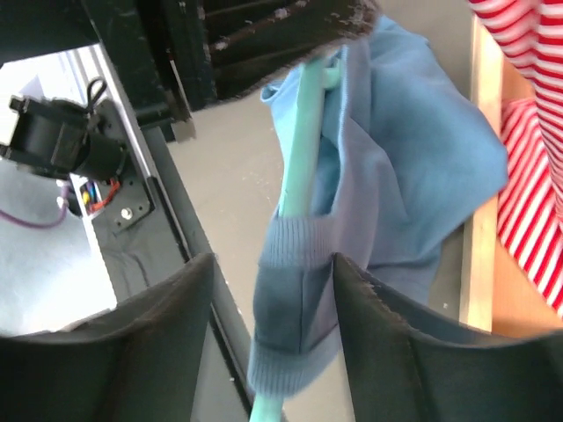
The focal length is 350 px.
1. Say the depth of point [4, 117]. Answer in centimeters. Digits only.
32.9
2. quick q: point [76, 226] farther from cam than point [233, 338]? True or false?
True
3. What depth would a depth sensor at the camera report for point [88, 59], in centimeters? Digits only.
54.2
